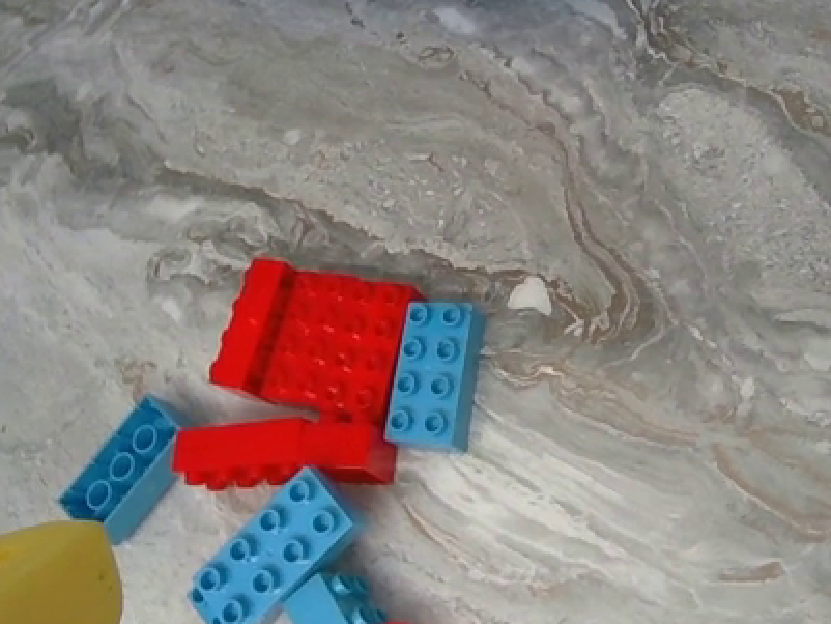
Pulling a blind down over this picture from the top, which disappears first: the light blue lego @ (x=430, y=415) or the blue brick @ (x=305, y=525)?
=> The light blue lego.
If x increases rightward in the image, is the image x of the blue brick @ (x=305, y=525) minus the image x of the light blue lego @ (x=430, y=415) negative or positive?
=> Negative.
